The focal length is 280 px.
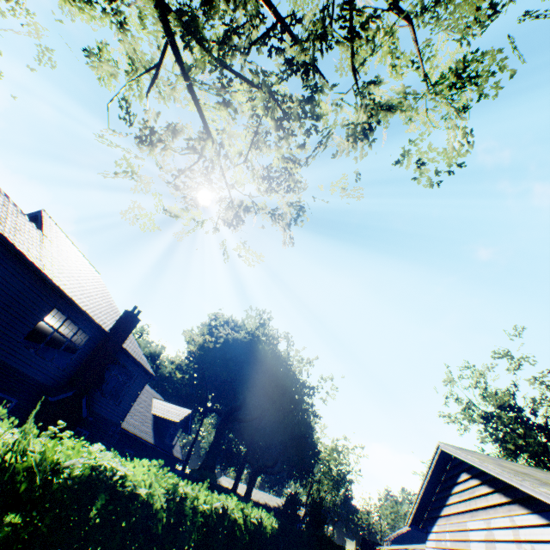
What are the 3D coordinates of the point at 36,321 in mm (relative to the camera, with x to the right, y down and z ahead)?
(-10664, 2094, 12297)

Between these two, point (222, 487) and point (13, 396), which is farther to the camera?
point (222, 487)

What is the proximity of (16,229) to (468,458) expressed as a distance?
18.8 metres

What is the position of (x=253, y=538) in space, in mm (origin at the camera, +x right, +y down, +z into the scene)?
(-1126, 14083, 14703)

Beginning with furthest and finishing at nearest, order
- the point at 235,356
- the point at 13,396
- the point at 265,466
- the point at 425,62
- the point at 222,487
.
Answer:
the point at 265,466 → the point at 235,356 → the point at 222,487 → the point at 13,396 → the point at 425,62

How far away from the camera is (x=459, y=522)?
30.8 feet

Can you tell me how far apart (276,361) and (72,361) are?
41753 millimetres

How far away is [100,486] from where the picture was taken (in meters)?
4.40

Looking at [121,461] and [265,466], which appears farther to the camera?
[265,466]

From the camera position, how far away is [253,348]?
165 ft

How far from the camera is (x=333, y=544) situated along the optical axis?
22.2m

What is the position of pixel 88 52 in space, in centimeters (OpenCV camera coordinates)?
(-341, -408, 505)

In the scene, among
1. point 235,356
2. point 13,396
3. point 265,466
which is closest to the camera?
point 13,396

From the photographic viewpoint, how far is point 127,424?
18391mm

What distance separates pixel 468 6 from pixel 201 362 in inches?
2251

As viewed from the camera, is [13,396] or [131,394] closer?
[13,396]

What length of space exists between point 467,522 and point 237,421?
5017cm

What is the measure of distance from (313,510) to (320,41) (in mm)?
64913

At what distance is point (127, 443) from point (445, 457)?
18.8 m

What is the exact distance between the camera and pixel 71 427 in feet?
47.7

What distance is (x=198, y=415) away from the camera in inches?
2013

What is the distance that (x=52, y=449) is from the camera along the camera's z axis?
386cm

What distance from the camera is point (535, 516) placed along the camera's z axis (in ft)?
19.4
